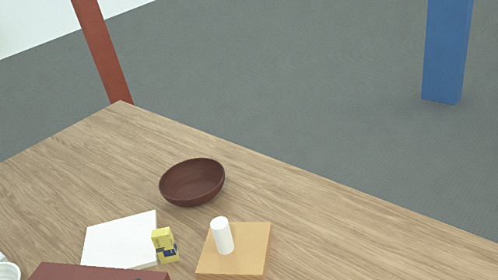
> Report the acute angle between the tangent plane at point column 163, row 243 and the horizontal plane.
90°.
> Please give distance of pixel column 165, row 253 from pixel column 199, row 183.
153 millimetres.
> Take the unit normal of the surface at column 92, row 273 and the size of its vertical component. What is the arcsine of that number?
90°.
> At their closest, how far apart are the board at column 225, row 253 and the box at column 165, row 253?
36 millimetres.
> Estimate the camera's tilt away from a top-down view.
57°.
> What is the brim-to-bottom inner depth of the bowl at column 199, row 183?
29 millimetres.
